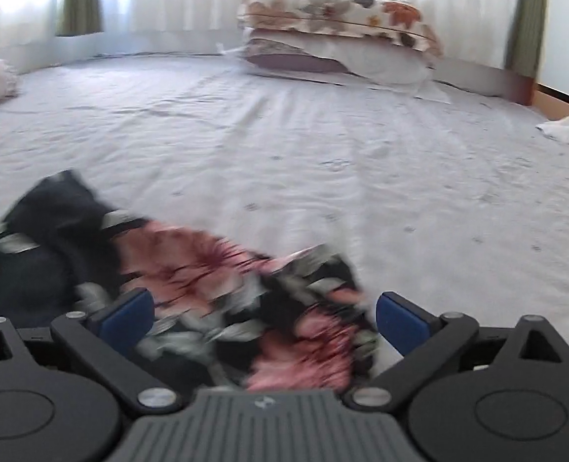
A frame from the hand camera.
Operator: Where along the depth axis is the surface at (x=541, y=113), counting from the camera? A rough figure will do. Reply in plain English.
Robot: In camera coordinates, the surface at (x=541, y=113) has a depth of 127 cm.
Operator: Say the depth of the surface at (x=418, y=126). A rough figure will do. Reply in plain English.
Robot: Relative to the camera, the surface at (x=418, y=126) sits at a depth of 77 cm.
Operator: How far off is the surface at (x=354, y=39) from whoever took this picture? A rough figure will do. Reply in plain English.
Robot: From where the picture was taken, the surface at (x=354, y=39) is about 109 cm away.
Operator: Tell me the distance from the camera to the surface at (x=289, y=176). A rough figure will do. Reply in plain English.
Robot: The distance from the camera to the surface at (x=289, y=176) is 46 cm.
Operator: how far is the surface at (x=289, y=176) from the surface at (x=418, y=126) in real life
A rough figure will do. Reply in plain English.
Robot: The segment joining the surface at (x=418, y=126) and the surface at (x=289, y=176) has a length of 46 cm.
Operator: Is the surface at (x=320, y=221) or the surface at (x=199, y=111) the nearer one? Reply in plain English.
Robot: Of the surface at (x=320, y=221) and the surface at (x=199, y=111), the camera is closer to the surface at (x=320, y=221).
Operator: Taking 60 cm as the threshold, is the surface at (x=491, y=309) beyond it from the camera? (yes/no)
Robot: No
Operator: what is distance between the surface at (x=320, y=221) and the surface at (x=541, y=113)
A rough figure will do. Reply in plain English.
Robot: Measured in 3D, the distance from the surface at (x=320, y=221) to the surface at (x=541, y=113) is 150 cm.
